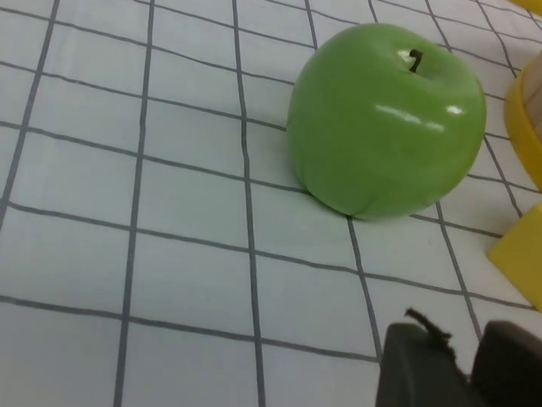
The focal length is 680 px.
Between the spot at pixel x=134, y=80 and the spot at pixel x=113, y=249, which is further from where the shot was taken? -> the spot at pixel x=134, y=80
Between the spot at pixel x=413, y=393 and the apple near x=386, y=121, which is further from where the shot was taken? -> the apple near x=386, y=121
Between the spot at pixel x=501, y=241 and the spot at pixel x=198, y=317, which is further from where the shot was taken? -> the spot at pixel x=501, y=241
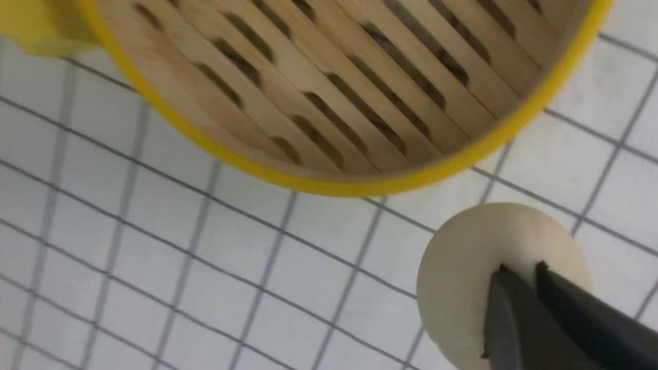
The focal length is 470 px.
Between the spot at pixel x=242, y=148 and the spot at pixel x=505, y=139, which is further from where the shot was taken? -> the spot at pixel x=242, y=148
Between the spot at pixel x=280, y=255 and the spot at pixel x=366, y=97, which is further from where the shot was taken? -> the spot at pixel x=280, y=255
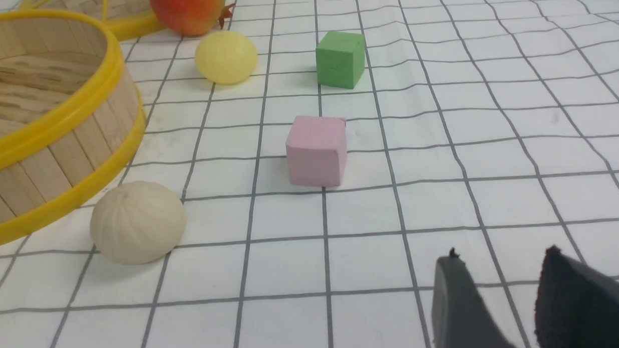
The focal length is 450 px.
Between the yellow bun near x=226, y=56 and the cream bun near x=138, y=221, which is further from where the shot was taken? -> the yellow bun
Between the spot at pixel x=229, y=87 and the spot at pixel x=452, y=109, which is further from where the shot was taken? -> the spot at pixel x=229, y=87
